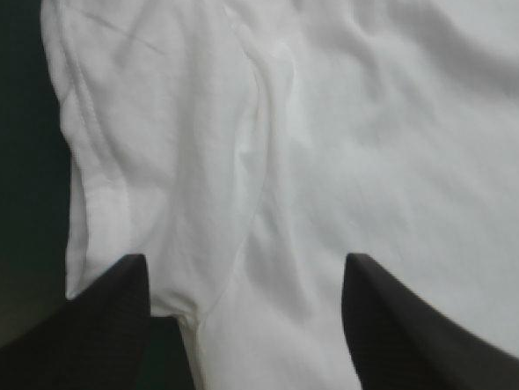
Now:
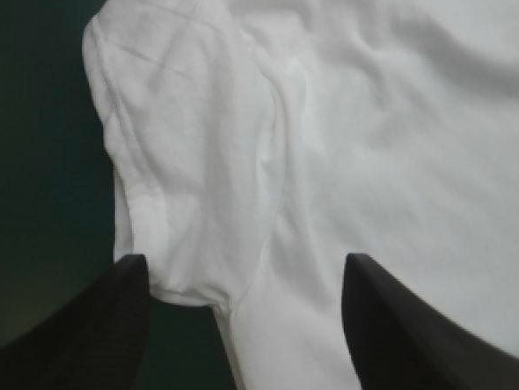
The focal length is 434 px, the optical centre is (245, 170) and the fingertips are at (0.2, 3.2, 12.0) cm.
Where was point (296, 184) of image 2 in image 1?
[278, 180]
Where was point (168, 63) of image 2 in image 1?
[138, 34]
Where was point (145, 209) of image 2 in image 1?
[104, 203]
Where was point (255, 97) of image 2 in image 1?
[236, 78]
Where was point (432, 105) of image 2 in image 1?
[428, 100]
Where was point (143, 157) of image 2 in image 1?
[105, 142]
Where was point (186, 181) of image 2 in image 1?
[153, 172]
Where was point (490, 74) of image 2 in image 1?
[490, 69]
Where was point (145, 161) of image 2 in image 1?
[107, 147]
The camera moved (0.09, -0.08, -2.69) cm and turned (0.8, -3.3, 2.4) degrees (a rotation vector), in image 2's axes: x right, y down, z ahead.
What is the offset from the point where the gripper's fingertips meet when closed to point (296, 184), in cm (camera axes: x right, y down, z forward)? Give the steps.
Same point in image 1: (278, 180)
Lens distortion: small
Corrected for the turn = (278, 180) rotated by (-0.8, 3.3, -2.4) degrees = (304, 184)
Disparity in x = 304 - 296 = 8 px, too small to triangulate
Estimated depth ≈ 23.5 cm
Right of the camera = (x - centre x) * depth / focal length = (296 - 245) * 23.5 / 434 = 2.8 cm
Down from the camera = (y - centre y) * depth / focal length = (184 - 170) * 23.5 / 434 = 0.8 cm
From the fingertips = (right, down, depth) - fingertips = (2.8, 0.8, 23.5) - (0.2, 3.2, 12.0) = (2.6, -2.4, 11.5) cm
If I closed now, would that point be between the fingertips? no
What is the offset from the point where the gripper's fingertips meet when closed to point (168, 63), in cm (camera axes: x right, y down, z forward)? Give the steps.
Same point in image 1: (138, 34)
Lens distortion: small
Corrected for the turn = (138, 34) rotated by (-0.8, 3.3, -2.4) degrees = (159, 46)
Disparity in y = 46 - 63 = -17 px
Pixels from centre = 46 - 170 = -124 px
Depth = (focal length * move down - pixels from centre * move ahead) / disparity = (434 * (-0.08) - (-124) * (-2.69)) / (-17) = (-34.72 - 333.56) / (-17) = -368.28 / (-17) = 21.7 cm
Right of the camera = (x - centre x) * depth / focal length = (168 - 245) * 21.7 / 434 = -3.8 cm
Down from the camera = (y - centre y) * depth / focal length = (63 - 170) * 21.7 / 434 = -5.4 cm
From the fingertips = (right, down, depth) - fingertips = (-3.8, -5.4, 21.7) - (0.2, 3.2, 12.0) = (-4.0, -8.6, 9.7) cm
If I closed now, would that point be between the fingertips? no
